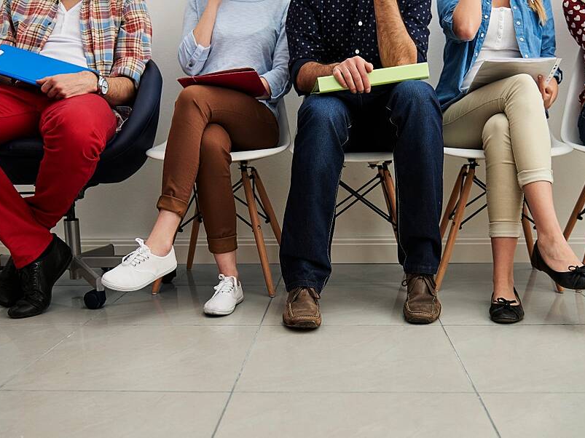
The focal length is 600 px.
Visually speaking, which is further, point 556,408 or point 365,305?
point 365,305

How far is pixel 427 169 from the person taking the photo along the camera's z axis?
4.89 ft

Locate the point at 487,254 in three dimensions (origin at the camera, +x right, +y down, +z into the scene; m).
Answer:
(0.78, 0.14, 2.35)

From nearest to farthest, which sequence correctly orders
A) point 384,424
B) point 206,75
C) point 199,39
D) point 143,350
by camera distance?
1. point 384,424
2. point 143,350
3. point 206,75
4. point 199,39

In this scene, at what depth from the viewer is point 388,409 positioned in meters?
1.04

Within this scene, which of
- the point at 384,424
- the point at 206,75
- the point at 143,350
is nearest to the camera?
the point at 384,424

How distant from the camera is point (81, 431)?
1.00 m

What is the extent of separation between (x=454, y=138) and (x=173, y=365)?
41.0 inches

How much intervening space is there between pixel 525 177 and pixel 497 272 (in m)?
0.27

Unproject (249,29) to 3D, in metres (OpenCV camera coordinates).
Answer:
(-0.14, -0.64, 2.02)

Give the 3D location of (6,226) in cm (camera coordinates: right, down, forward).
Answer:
(-78, 2, 166)

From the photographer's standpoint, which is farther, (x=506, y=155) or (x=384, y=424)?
(x=506, y=155)

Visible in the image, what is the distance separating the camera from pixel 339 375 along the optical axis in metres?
1.19

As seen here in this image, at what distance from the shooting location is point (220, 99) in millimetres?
1692

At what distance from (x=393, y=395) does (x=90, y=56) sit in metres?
1.45

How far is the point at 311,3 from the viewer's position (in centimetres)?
179

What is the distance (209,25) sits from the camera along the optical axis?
200cm

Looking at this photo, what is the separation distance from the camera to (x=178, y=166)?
162cm

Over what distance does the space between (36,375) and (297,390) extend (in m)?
0.54

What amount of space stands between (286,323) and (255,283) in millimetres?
559

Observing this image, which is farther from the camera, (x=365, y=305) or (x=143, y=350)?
(x=365, y=305)

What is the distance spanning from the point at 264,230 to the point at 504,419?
1.54 meters

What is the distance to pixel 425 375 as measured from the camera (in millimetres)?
1182
